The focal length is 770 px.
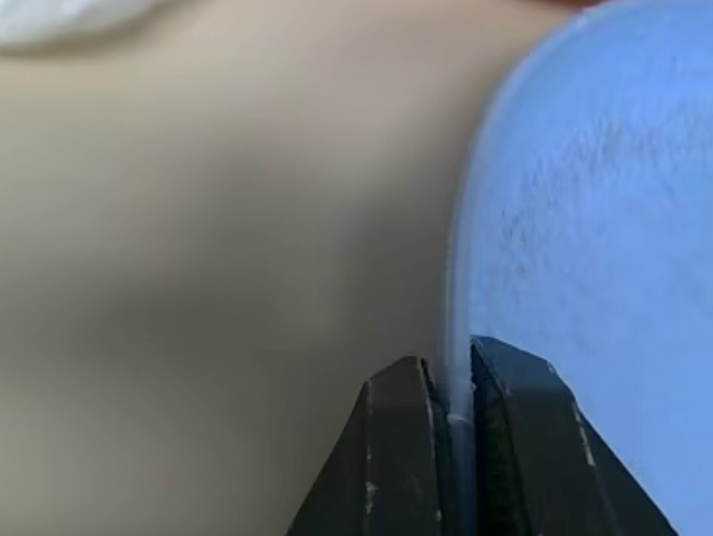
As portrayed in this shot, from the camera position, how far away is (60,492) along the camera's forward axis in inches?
4.07

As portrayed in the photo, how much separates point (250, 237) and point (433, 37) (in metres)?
0.071

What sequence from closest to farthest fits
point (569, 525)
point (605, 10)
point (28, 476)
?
point (569, 525) < point (28, 476) < point (605, 10)

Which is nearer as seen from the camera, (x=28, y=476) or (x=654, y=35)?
(x=28, y=476)

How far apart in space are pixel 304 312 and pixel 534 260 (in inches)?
1.55

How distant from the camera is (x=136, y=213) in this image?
0.132 metres

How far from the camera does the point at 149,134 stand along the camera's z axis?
14.1 centimetres

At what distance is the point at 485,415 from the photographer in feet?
0.254

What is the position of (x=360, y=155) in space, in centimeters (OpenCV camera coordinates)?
(0.1, -2.1, 14.9)

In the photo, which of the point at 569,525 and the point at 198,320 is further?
the point at 198,320

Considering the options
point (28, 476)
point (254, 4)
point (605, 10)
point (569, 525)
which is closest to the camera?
point (569, 525)

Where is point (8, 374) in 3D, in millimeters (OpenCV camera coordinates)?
(-51, 16, 111)

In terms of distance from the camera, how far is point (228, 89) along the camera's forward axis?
15.0cm

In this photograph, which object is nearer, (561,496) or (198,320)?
(561,496)

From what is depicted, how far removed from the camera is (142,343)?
119 mm

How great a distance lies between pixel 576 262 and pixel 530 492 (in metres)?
0.071

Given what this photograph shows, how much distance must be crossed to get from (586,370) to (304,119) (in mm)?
72

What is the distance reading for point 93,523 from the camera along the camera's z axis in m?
0.102

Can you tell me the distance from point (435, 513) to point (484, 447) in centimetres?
1.3

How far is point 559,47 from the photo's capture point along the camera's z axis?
13.0 centimetres

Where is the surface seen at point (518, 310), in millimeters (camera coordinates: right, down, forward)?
(26, 7, 122)

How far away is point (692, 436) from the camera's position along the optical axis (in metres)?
0.118

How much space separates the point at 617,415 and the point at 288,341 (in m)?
0.053
